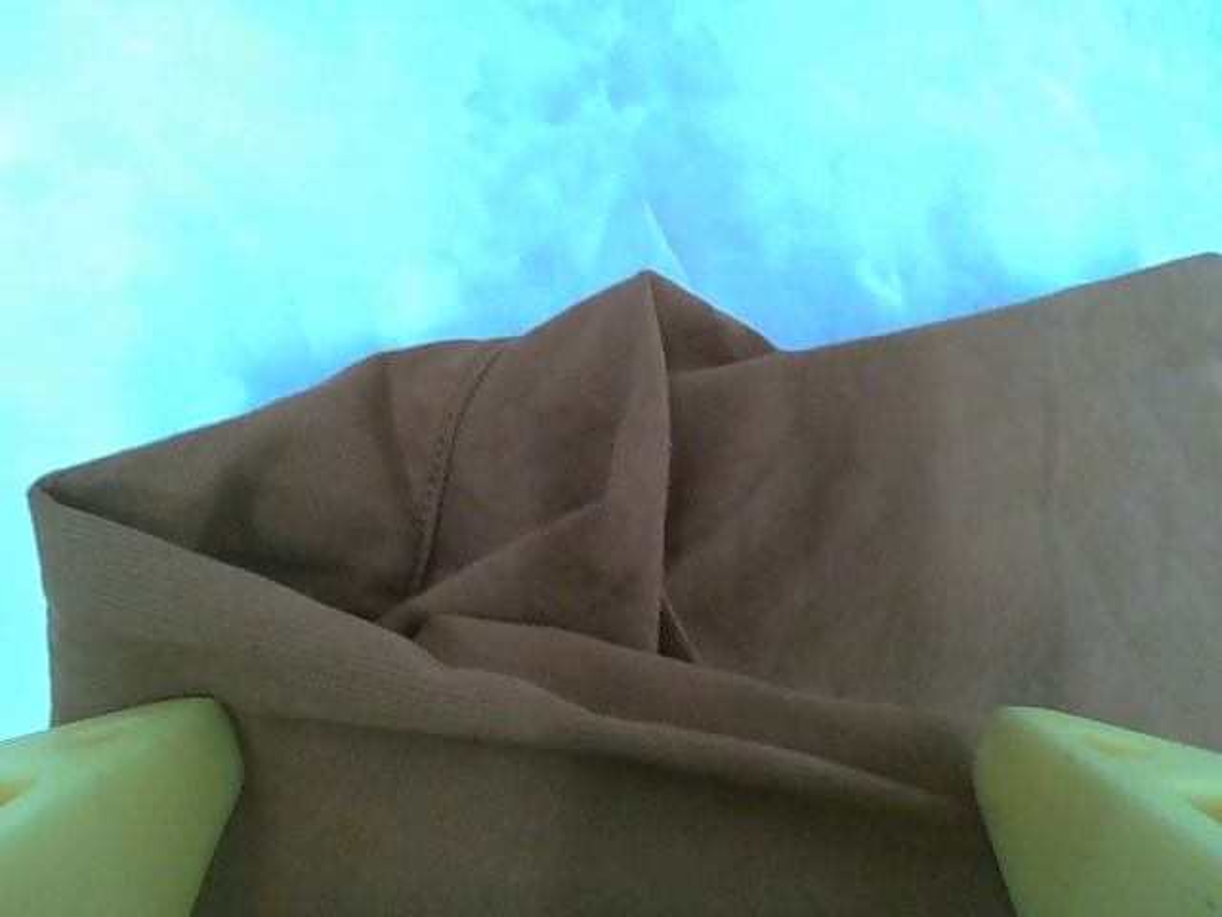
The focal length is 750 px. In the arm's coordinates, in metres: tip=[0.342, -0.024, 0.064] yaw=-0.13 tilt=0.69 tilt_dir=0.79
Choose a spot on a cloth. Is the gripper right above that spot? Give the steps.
Cloth: at (631, 606)
Going straight down, the gripper lands at: (591, 731)
Gap right in the picture ≈ 0.021 m
Gap up in the picture ≈ 0.013 m
Picture right, in the arm's axes = (cos(yaw), sin(yaw)) = (cos(-0.13), sin(-0.13)) = (0.992, -0.130)
Picture up, in the arm's axes = (-sin(yaw), cos(yaw)) = (0.130, 0.992)
Move = gap right · picture right + gap up · picture up = 0.021 · (0.992, -0.130) + 0.013 · (0.130, 0.992) = (0.023, 0.010) m
New position = tip + move = (0.342, -0.024) + (0.023, 0.010) = (0.365, -0.014) m
Length of the move = √(0.023² + 0.010²) = 0.025 m
Lined up (within 0.02 m)? 0.025 ≥ 0.02, so no
